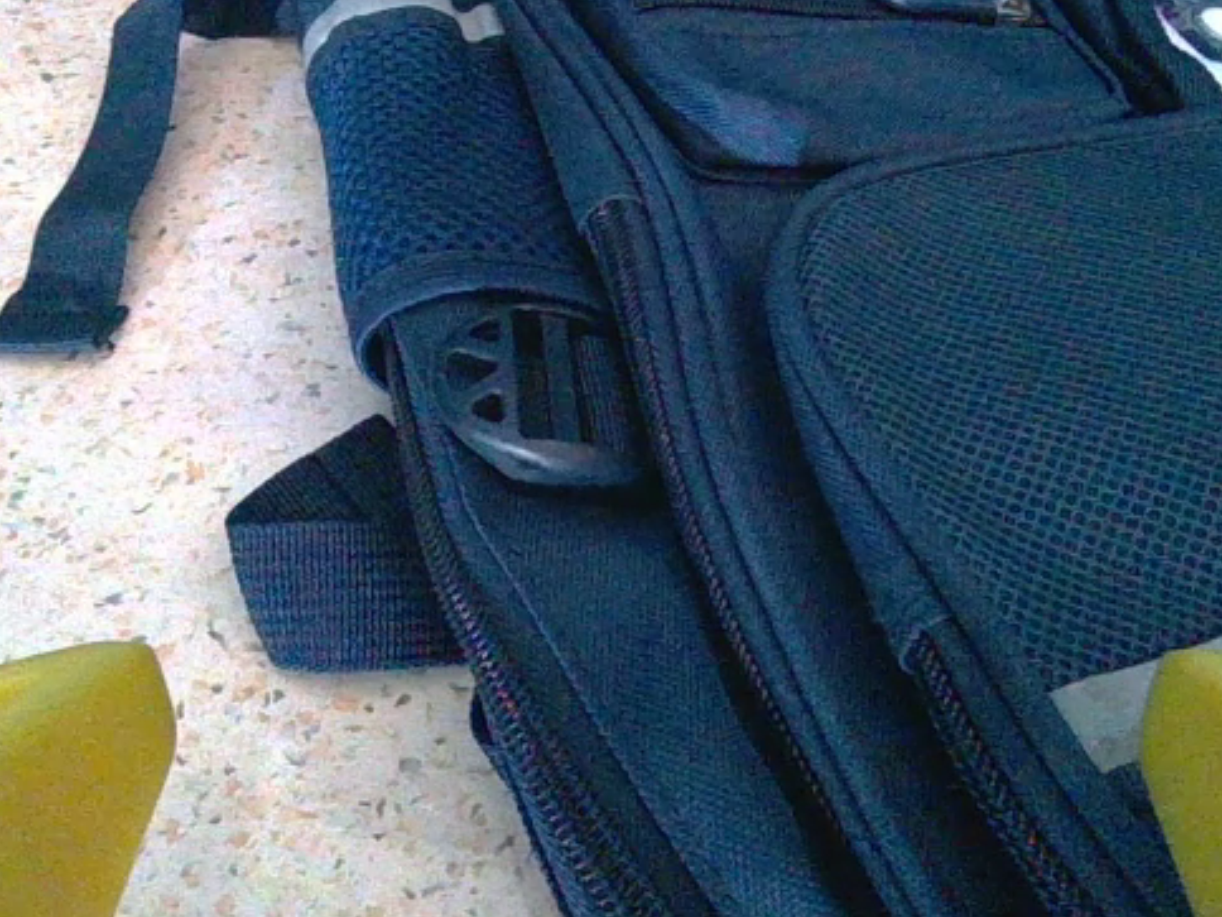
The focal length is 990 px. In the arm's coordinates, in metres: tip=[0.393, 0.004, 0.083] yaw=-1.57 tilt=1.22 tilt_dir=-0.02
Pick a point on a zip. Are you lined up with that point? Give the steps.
Zip: pixel (614, 885)
Going straight down, the gripper lands at: (629, 815)
Error right in the image ≈ -0.002 m
Error up in the image ≈ -0.007 m
Image right, in the arm's axes = (cos(yaw), sin(yaw)) = (cos(-1.57), sin(-1.57)) = (0.001, -1.000)
Image up, in the arm's axes = (-sin(yaw), cos(yaw)) = (1.000, 0.001)
Move = error right · image right + error up · image up = -0.002 · (0.001, -1.000) + (-0.007) · (1.000, 0.001) = (-0.007, 0.002) m
Goal = tip + move = (0.393, 0.004) + (-0.007, 0.002) = (0.386, 0.006) m
Length of the move = √((-0.007)² + 0.002²) = 0.007 m
Lined up (within 0.02 m)? 0.007 < 0.02, so yes
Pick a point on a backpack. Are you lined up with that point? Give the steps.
Backpack: pixel (887, 157)
Going straight down, the gripper lands at: (629, 815)
Error right in the image ≈ 0.045 m
Error up in the image ≈ 0.117 m
Image right, in the arm's axes = (cos(yaw), sin(yaw)) = (cos(-1.57), sin(-1.57)) = (0.001, -1.000)
Image up, in the arm's axes = (-sin(yaw), cos(yaw)) = (1.000, 0.001)
Move = error right · image right + error up · image up = 0.045 · (0.001, -1.000) + 0.117 · (1.000, 0.001) = (0.117, -0.045) m
Goal = tip + move = (0.393, 0.004) + (0.117, -0.045) = (0.510, -0.041) m
Length of the move = √(0.117² + (-0.045)²) = 0.125 m
Lined up (within 0.02 m)? 0.125 ≥ 0.02, so no
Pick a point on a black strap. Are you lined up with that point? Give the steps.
Black strap: pixel (64, 309)
Going straight down, the gripper lands at: (629, 815)
Error right in the image ≈ -0.122 m
Error up in the image ≈ 0.105 m
Image right, in the arm's axes = (cos(yaw), sin(yaw)) = (cos(-1.57), sin(-1.57)) = (0.001, -1.000)
Image up, in the arm's axes = (-sin(yaw), cos(yaw)) = (1.000, 0.001)
Move = error right · image right + error up · image up = -0.122 · (0.001, -1.000) + 0.105 · (1.000, 0.001) = (0.105, 0.122) m
Goal = tip + move = (0.393, 0.004) + (0.105, 0.122) = (0.498, 0.126) m
Length of the move = √(0.105² + 0.122²) = 0.161 m
Lined up (within 0.02 m)? 0.161 ≥ 0.02, so no
